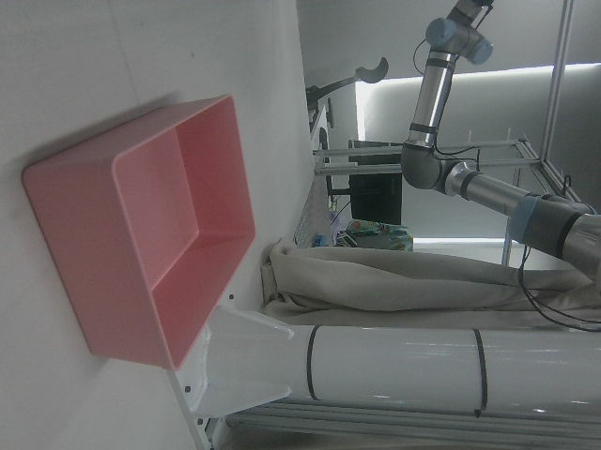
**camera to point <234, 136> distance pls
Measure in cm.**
About 66.4 centimeters from the camera.

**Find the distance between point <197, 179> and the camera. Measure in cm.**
About 70.6 centimeters.

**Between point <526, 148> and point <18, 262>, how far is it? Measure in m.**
Around 1.942 meters, point to point.

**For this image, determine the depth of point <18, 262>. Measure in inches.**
Roughly 15.3 inches.

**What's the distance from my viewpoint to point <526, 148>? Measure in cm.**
Close to 186.2 centimeters.

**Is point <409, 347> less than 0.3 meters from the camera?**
no

